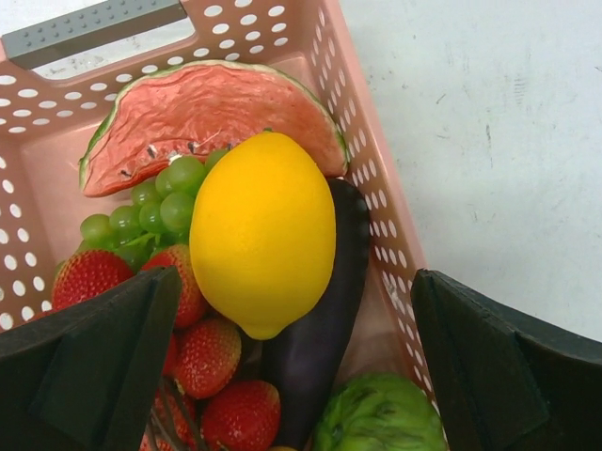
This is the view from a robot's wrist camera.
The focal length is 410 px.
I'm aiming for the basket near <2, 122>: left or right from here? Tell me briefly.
Left.
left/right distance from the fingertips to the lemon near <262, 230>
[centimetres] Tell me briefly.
Best guess: 1.2 centimetres left.
